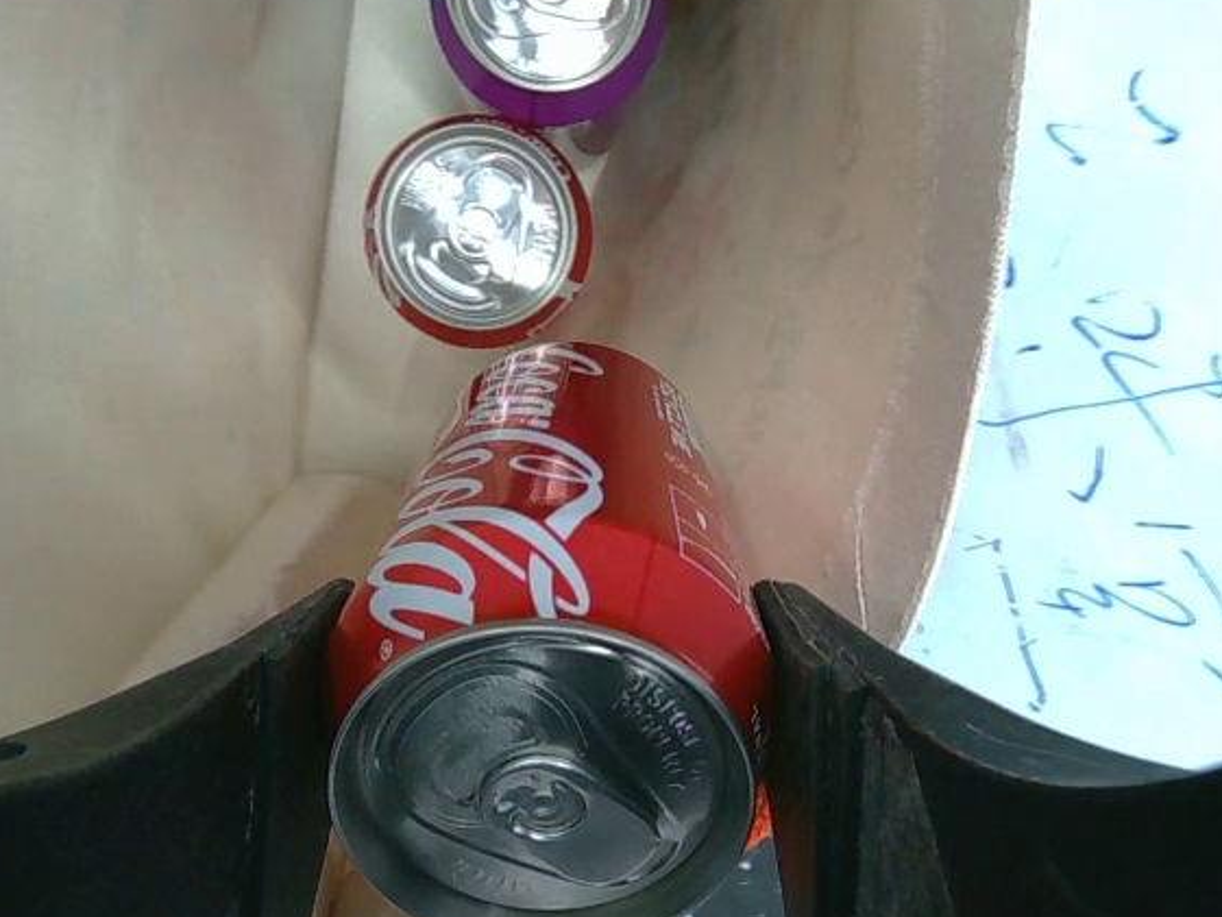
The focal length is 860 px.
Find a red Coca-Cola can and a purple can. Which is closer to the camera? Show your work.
Red Coca-Cola can: pixel (552, 669), depth ≈ 10.1 cm
Purple can: pixel (552, 44), depth ≈ 22.5 cm
Comparison: 10.1 < 22.5
Answer: red Coca-Cola can
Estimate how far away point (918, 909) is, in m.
0.07
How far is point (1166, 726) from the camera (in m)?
0.32
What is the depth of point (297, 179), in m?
0.32
